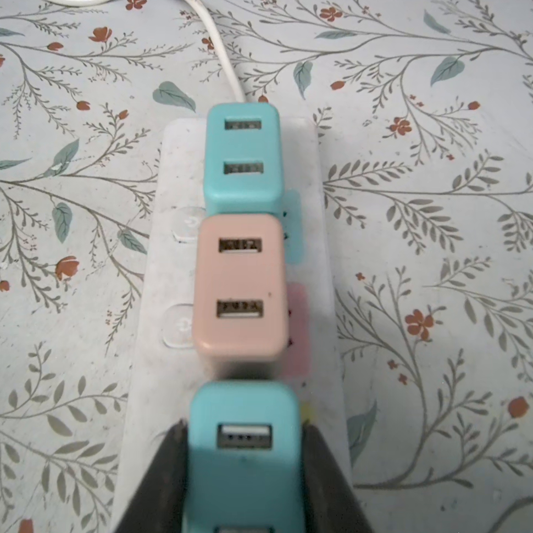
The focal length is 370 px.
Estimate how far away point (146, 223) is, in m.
0.198
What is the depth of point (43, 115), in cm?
23.2
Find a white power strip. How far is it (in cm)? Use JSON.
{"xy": [154, 387], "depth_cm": 13.4}
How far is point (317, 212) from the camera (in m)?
0.164
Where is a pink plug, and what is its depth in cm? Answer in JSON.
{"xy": [239, 291], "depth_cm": 10.1}
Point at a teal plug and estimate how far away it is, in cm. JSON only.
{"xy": [242, 484], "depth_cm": 8.0}
